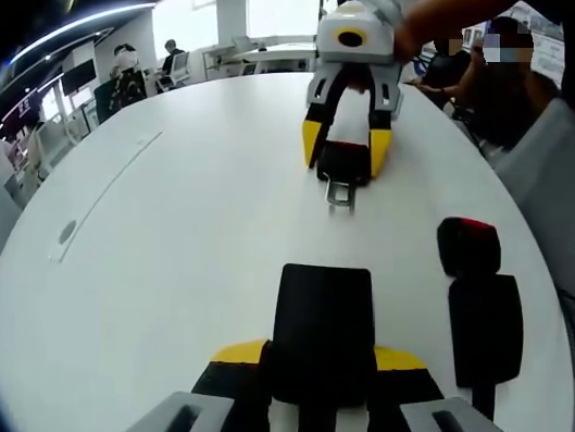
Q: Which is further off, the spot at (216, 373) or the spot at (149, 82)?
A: the spot at (149, 82)
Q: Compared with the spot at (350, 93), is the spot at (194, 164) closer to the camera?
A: yep
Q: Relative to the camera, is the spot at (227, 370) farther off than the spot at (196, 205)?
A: nope
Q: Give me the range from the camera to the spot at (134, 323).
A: around 131 millimetres
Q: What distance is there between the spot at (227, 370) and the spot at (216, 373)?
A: around 5 millimetres
